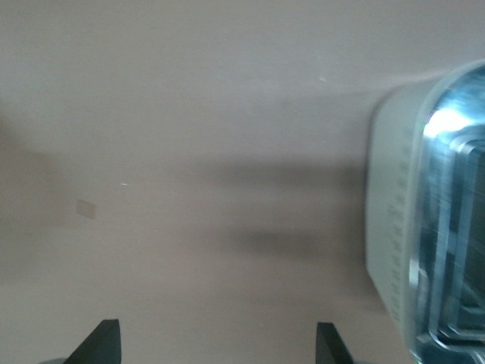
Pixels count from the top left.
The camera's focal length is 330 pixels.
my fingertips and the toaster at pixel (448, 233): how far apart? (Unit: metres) 0.181
